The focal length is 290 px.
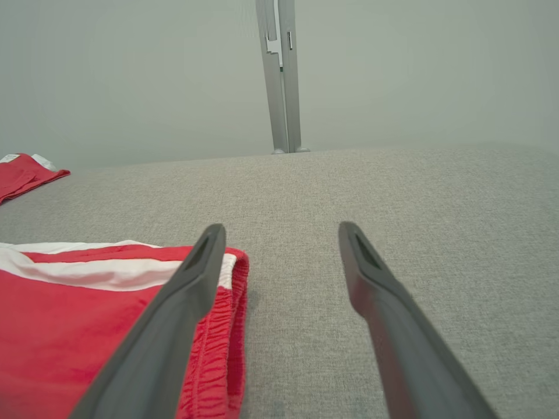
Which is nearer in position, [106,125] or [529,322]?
[529,322]

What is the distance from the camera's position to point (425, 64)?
634 mm

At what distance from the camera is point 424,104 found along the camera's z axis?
68.3 cm

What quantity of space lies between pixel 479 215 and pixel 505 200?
45 mm

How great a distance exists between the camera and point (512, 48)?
604 mm

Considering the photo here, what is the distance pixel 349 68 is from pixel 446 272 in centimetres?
55.4

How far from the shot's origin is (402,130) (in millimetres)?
723

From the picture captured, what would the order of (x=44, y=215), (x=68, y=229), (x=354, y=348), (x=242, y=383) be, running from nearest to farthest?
(x=242, y=383) → (x=354, y=348) → (x=68, y=229) → (x=44, y=215)

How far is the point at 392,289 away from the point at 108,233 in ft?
1.05

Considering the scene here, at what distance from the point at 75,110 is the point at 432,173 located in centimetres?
83.1

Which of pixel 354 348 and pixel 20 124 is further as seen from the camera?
pixel 20 124

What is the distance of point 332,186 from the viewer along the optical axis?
1.135 feet

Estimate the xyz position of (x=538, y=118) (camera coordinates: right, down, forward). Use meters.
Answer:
(0.631, -0.222, 0.688)

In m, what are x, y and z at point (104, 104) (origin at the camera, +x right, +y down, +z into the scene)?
(-0.444, -0.267, 0.704)

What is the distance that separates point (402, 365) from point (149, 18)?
0.76m

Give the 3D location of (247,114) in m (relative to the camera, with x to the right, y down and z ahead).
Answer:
(-0.079, -0.236, 0.710)

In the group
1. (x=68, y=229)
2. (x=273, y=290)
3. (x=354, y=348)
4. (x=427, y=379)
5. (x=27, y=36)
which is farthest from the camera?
(x=27, y=36)

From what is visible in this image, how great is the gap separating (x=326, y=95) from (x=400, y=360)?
69.7 cm

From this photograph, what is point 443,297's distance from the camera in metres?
0.22

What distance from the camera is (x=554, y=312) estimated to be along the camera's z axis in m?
0.20

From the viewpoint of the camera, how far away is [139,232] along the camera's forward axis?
0.999 ft

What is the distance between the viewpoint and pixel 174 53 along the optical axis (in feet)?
2.08

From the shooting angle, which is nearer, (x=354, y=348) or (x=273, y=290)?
(x=354, y=348)
